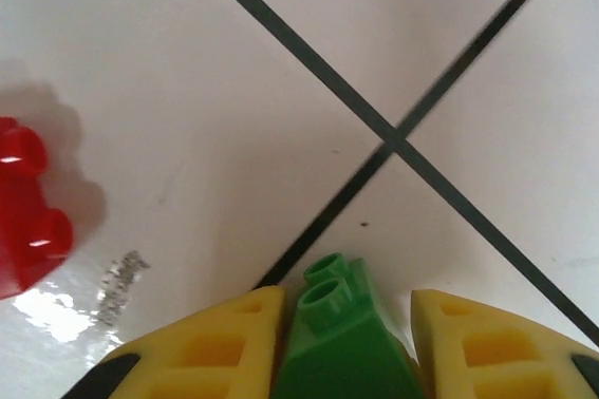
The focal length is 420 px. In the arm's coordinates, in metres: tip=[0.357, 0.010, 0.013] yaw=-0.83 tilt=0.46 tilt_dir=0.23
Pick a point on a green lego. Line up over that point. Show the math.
Green lego: pixel (343, 345)
Spot straight below the gripper: (337, 300)
Gap right in the image: about -0.007 m
Gap up in the image: about 0.007 m (measured in the arm's xy plane; from this camera angle, the point appears below the landing spot)
Image right, in the arm's axes = (cos(yaw), sin(yaw)) = (cos(-0.83), sin(-0.83)) = (0.675, -0.738)
Image up, in the arm's axes = (-sin(yaw), cos(yaw)) = (0.738, 0.675)
Move = gap right * image right + gap up * image up = -0.007 * (0.675, -0.738) + 0.007 * (0.738, 0.675) = (0.000, 0.010) m
New position = tip + move = (0.357, 0.010) + (0.000, 0.010) = (0.357, 0.020) m
Length of the move = sqrt(0.000^2 + 0.010^2) = 0.010 m
Lined up before moving (within 0.02 m)? 0.010 < 0.02, so yes
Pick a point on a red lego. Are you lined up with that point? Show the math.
Red lego: pixel (26, 208)
Spot straight below the gripper: (337, 300)
Gap right in the image: about -0.063 m
Gap up in the image: about 0.025 m
Image right, in the arm's axes = (cos(yaw), sin(yaw)) = (cos(-0.83), sin(-0.83)) = (0.675, -0.738)
Image up, in the arm's axes = (-sin(yaw), cos(yaw)) = (0.738, 0.675)
Move = gap right * image right + gap up * image up = -0.063 * (0.675, -0.738) + 0.025 * (0.738, 0.675) = (-0.024, 0.063) m
New position = tip + move = (0.357, 0.010) + (-0.024, 0.063) = (0.333, 0.073) m
Length of the move = sqrt((-0.024)^2 + 0.063^2) = 0.067 m
Lined up (within 0.02 m)? 0.067 >= 0.02, so no
